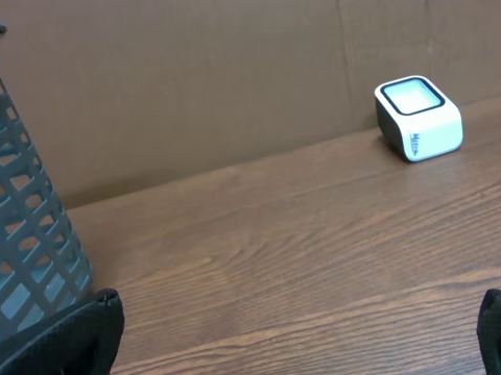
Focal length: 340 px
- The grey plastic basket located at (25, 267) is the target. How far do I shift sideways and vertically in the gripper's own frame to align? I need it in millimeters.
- Left: 215 mm, down: 102 mm.
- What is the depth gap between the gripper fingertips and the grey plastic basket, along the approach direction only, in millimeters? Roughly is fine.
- 141 mm.
